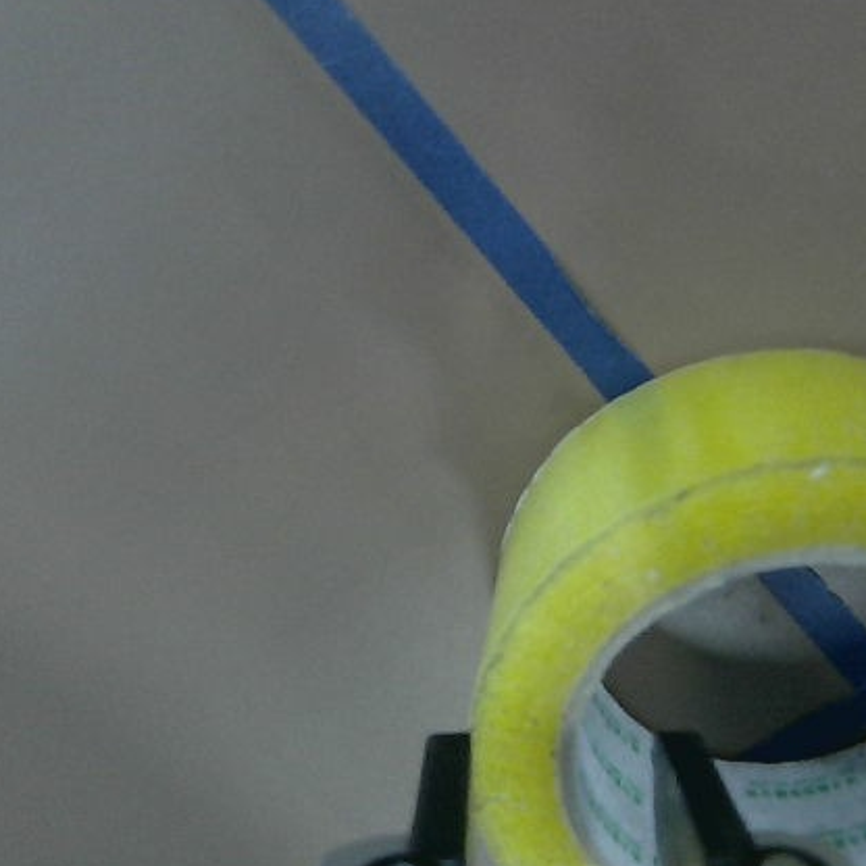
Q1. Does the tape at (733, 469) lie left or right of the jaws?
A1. Right

